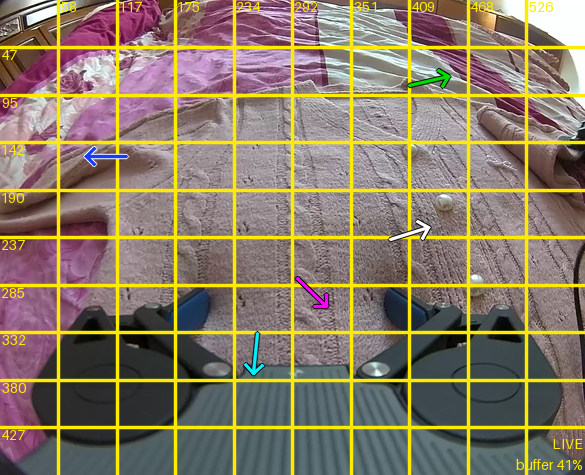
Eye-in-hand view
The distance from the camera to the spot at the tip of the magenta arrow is 13.2 cm.
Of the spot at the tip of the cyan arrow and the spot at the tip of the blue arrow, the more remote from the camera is the spot at the tip of the blue arrow.
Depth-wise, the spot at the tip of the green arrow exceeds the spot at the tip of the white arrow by 23.5 cm.
